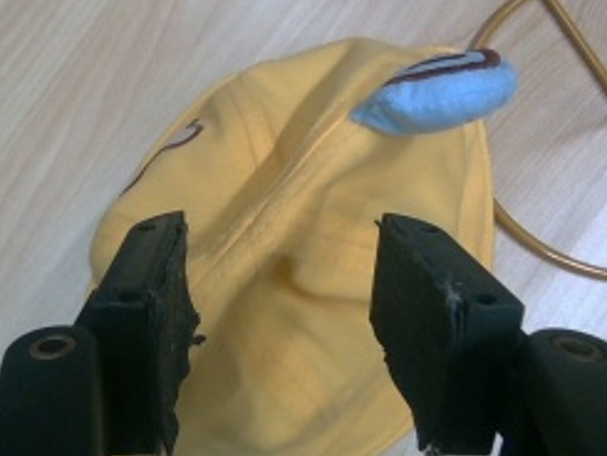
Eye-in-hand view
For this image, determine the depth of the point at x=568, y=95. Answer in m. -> 0.285
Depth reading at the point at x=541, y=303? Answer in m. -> 0.268
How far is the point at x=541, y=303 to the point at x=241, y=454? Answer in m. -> 0.165
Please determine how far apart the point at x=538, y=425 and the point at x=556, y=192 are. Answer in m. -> 0.233
